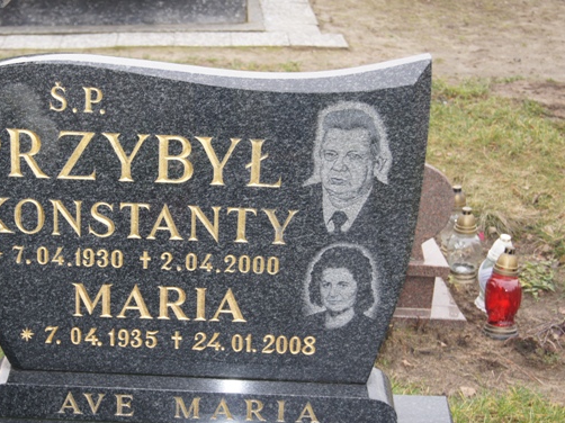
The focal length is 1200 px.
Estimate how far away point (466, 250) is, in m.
3.602
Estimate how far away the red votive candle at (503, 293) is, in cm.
330.4
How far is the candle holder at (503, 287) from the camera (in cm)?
330.4
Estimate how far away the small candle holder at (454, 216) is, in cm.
383.3
